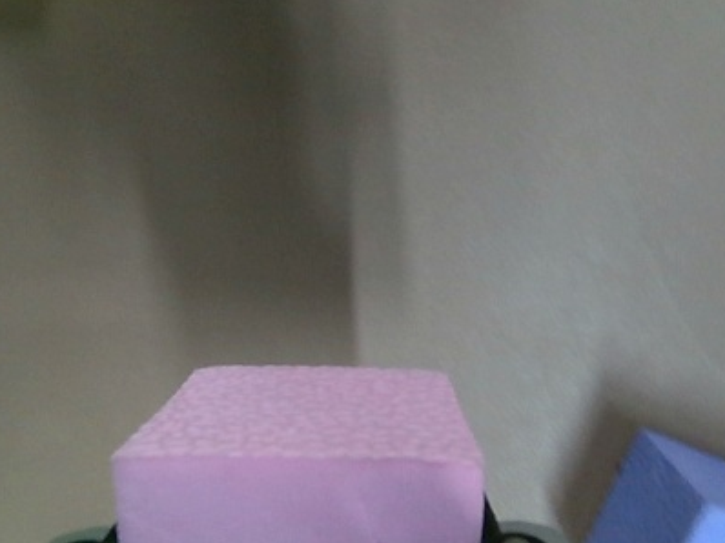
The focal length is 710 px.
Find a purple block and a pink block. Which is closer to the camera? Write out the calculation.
Purple block: pixel (680, 500), depth ≈ 21.7 cm
Pink block: pixel (299, 505), depth ≈ 10.7 cm
Compare the depths: 10.7 < 21.7
Answer: pink block
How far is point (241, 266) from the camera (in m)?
0.26
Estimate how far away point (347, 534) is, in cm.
10.7
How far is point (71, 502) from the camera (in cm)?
27.3
